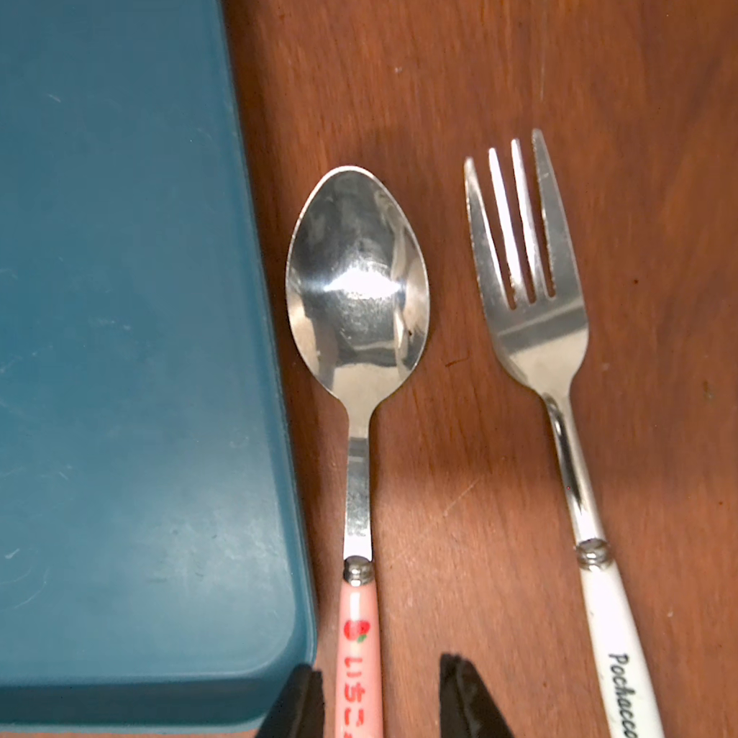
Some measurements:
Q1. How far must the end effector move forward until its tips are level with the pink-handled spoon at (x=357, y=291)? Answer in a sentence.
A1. The pink-handled spoon at (x=357, y=291) lies ahead of the gripper tips, along the gripper axis, by 4.6 centimeters.

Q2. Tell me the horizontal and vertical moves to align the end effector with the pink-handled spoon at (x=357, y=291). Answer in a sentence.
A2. Centering the claw on the pink-handled spoon at (x=357, y=291) means moving it 0.8 centimeters to the left and 6.3 centimeters up.

